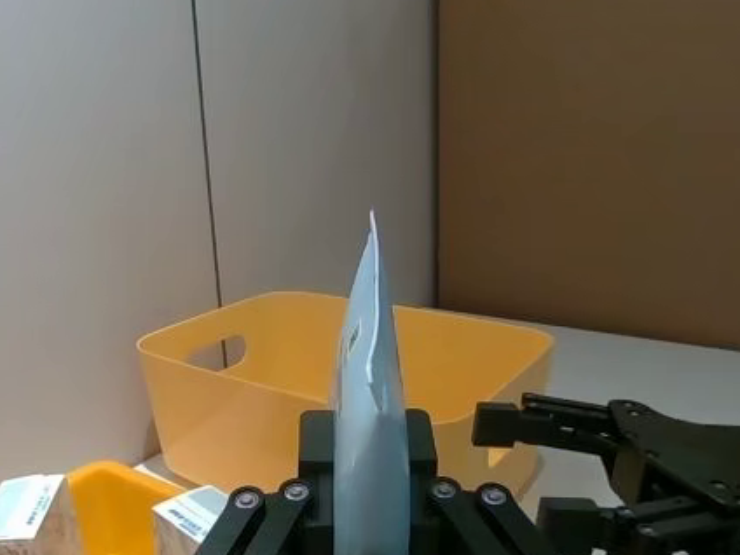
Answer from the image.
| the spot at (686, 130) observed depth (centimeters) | 80 |
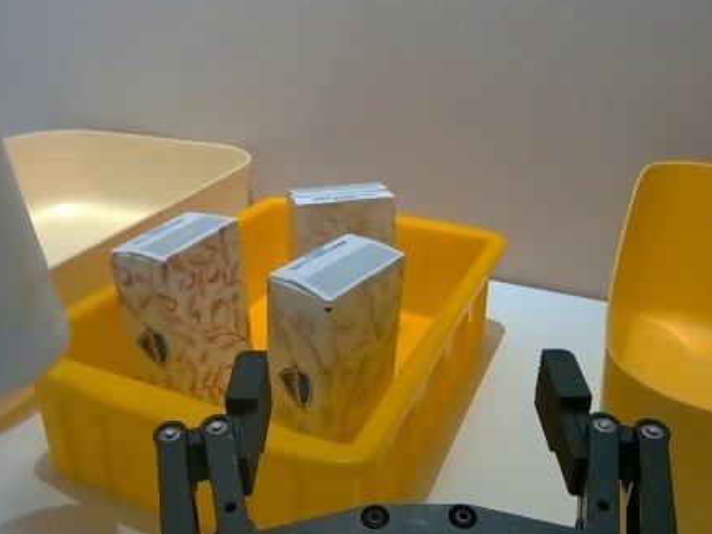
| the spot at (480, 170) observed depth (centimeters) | 50 |
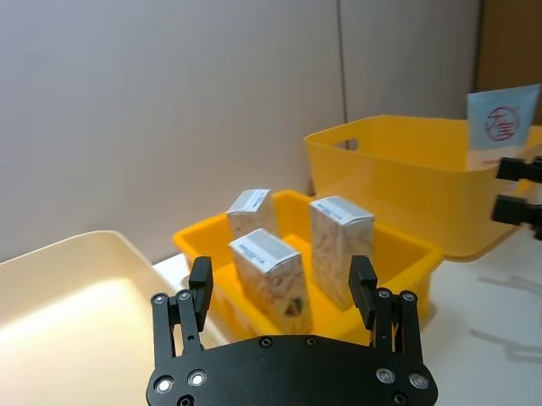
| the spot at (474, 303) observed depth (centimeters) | 33 |
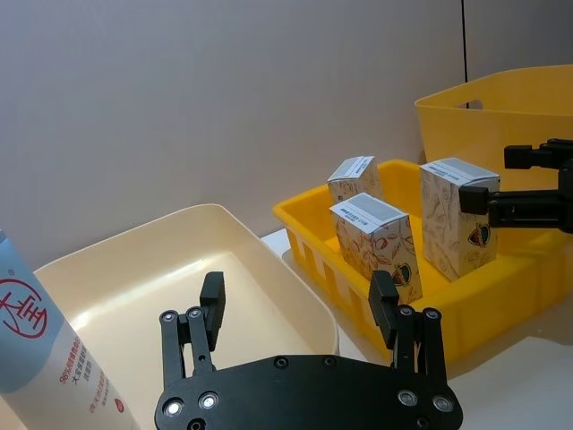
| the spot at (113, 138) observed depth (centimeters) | 41 |
